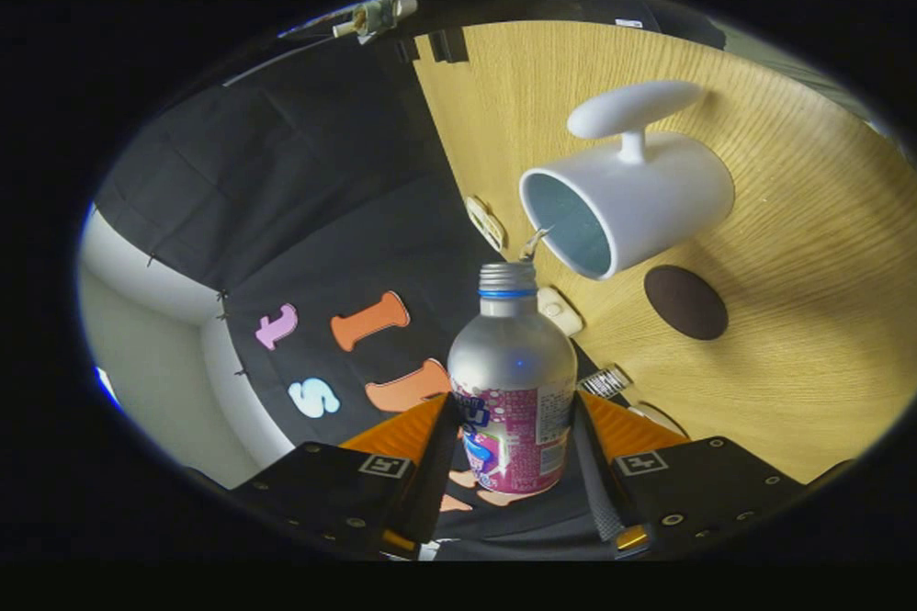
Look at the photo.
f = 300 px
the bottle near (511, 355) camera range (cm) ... 11.5
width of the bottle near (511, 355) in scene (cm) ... 5.5
